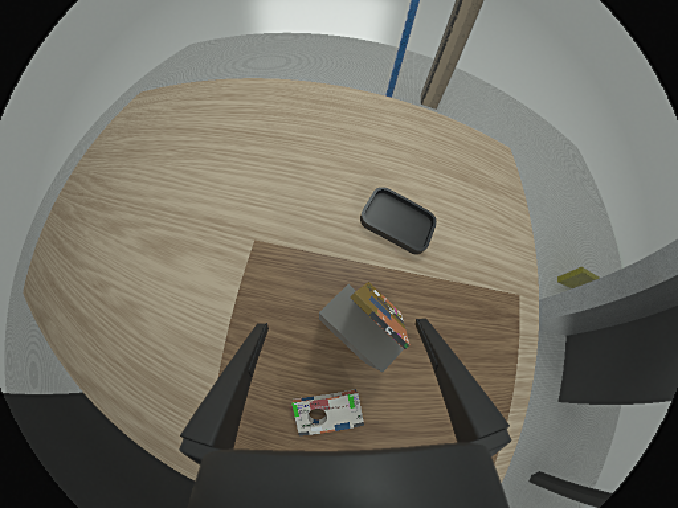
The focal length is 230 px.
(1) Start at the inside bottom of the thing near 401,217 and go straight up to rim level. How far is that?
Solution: 0.8 cm.
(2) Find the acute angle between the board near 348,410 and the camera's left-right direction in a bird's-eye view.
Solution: 10°.
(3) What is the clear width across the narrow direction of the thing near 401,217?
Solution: 5.6 cm.
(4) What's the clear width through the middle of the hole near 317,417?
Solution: 1.9 cm.
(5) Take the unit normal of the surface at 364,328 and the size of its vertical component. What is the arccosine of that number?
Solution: 0°.
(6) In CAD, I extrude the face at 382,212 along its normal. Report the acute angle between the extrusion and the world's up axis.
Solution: 0°.
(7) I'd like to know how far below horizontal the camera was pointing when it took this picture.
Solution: 69°.
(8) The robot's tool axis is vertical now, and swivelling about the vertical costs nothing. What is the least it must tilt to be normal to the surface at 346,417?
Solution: 0°.
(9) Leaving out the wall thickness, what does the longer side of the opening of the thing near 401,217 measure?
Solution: 8.4 cm.
